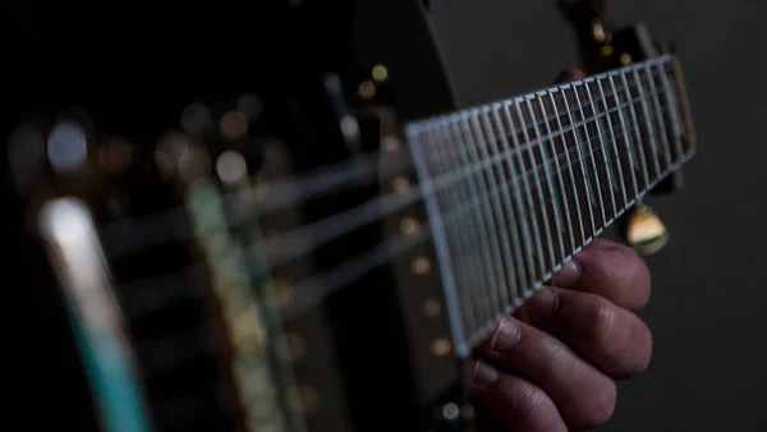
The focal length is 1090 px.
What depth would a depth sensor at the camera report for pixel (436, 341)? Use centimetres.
33.9 centimetres
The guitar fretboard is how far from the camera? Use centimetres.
40.0 centimetres
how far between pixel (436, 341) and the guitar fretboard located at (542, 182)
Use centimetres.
9.0 centimetres
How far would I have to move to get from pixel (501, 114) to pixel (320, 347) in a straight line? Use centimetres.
11.8 centimetres
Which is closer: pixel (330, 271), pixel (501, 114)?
pixel (330, 271)
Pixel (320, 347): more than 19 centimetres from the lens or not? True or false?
true
